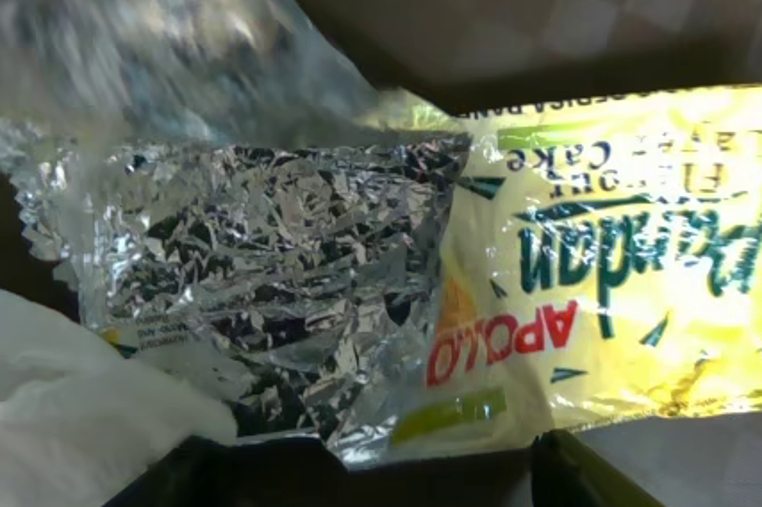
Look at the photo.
* **the wrapper located at x=521, y=274 side relative to gripper (left/right):** right
* **fingertip approach distance the wrapper located at x=521, y=274:** 0.9 centimeters
* **wrist cam up-down from the gripper's centerline to the wrapper located at x=521, y=274:** up 3.0 centimeters
